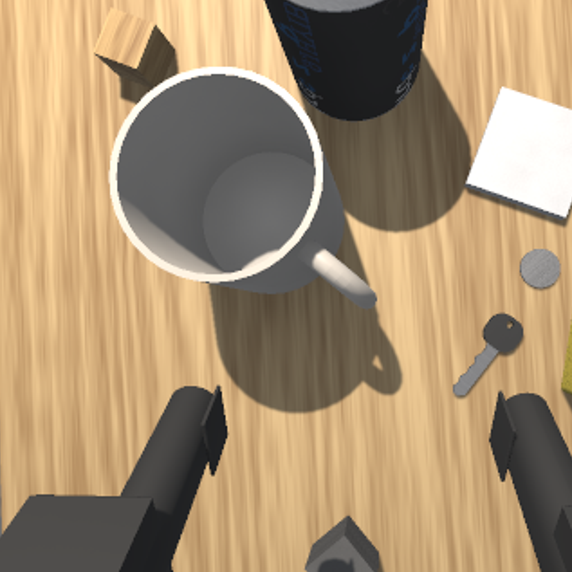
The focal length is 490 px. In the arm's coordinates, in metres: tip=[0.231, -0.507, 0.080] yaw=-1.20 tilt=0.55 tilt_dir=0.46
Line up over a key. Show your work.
Key: pixel (495, 343)
Where the gripper would land: (373, 363)
Error right in the image ≈ 0.068 m
Error up in the image ≈ 0.013 m
Image right, in the arm's axes = (cos(yaw), sin(yaw)) = (cos(-1.20), sin(-1.20)) = (0.362, -0.932)
Image up, in the arm's axes = (-sin(yaw), cos(yaw)) = (0.932, 0.362)
Move = error right * image right + error up * image up = 0.068 * (0.362, -0.932) + 0.013 * (0.932, 0.362) = (0.037, -0.059) m
New position = tip + move = (0.231, -0.507) + (0.037, -0.059) = (0.268, -0.566) m
Distance to move = sqrt(0.037^2 + (-0.059)^2) = 0.070 m
Already lined up (within 0.02 m)? 0.070 >= 0.02, so no
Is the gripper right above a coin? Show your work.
Coin: pixel (540, 267)
Where the gripper would land: (373, 363)
Error right in the image ≈ 0.093 m
Error up in the image ≈ 0.056 m
Image right, in the arm's axes = (cos(yaw), sin(yaw)) = (cos(-1.20), sin(-1.20)) = (0.362, -0.932)
Image up, in the arm's axes = (-sin(yaw), cos(yaw)) = (0.932, 0.362)
Move = error right * image right + error up * image up = 0.093 * (0.362, -0.932) + 0.056 * (0.932, 0.362) = (0.086, -0.066) m
New position = tip + move = (0.231, -0.507) + (0.086, -0.066) = (0.317, -0.573) m
Distance to move = sqrt(0.086^2 + (-0.066)^2) = 0.108 m
Lined up (within 0.02 m)? 0.108 >= 0.02, so no
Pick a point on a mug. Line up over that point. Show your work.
Mug: pixel (230, 186)
Where the gripper would land: (373, 363)
Error right in the image ≈ -0.084 m
Error up in the image ≈ 0.100 m
Image right, in the arm's axes = (cos(yaw), sin(yaw)) = (cos(-1.20), sin(-1.20)) = (0.362, -0.932)
Image up, in the arm's axes = (-sin(yaw), cos(yaw)) = (0.932, 0.362)
Move = error right * image right + error up * image up = -0.084 * (0.362, -0.932) + 0.100 * (0.932, 0.362) = (0.063, 0.114) m
New position = tip + move = (0.231, -0.507) + (0.063, 0.114) = (0.294, -0.393) m
Distance to move = sqrt(0.063^2 + 0.114^2) = 0.130 m
Already lined up (within 0.02 m)? 0.130 >= 0.02, so no
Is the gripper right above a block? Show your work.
Block: pixel (343, 562)
Where the gripper would land: (373, 363)
Error right in the image ≈ -0.012 m
Error up in the image ≈ -0.099 m
Image right, in the arm's axes = (cos(yaw), sin(yaw)) = (cos(-1.20), sin(-1.20)) = (0.362, -0.932)
Image up, in the arm's axes = (-sin(yaw), cos(yaw)) = (0.932, 0.362)
Move = error right * image right + error up * image up = -0.012 * (0.362, -0.932) + (-0.099) * (0.932, 0.362) = (-0.097, -0.025) m
New position = tip + move = (0.231, -0.507) + (-0.097, -0.025) = (0.134, -0.532) m
Distance to move = sqrt((-0.097)^2 + (-0.025)^2) = 0.100 m
Lined up (within 0.02 m)? 0.100 >= 0.02, so no
